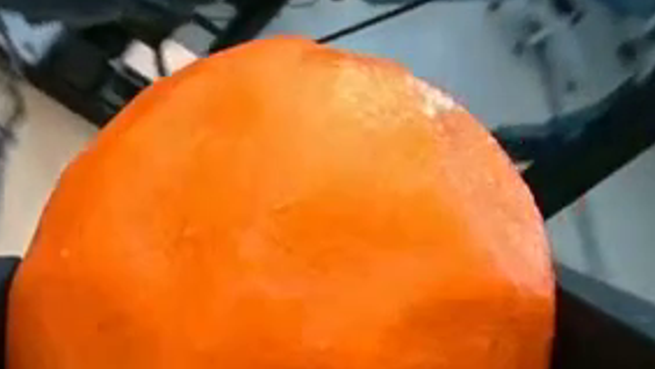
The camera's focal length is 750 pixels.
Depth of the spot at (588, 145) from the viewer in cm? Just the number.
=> 60.0
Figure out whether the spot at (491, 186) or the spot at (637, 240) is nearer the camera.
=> spot at (491, 186)
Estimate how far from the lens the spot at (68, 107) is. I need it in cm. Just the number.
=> 60.3
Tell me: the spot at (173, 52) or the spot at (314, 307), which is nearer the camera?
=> spot at (314, 307)
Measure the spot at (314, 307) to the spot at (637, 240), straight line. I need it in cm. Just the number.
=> 386.6
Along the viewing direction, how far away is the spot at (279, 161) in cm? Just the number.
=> 8.0
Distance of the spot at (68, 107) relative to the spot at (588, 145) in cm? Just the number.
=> 40.8
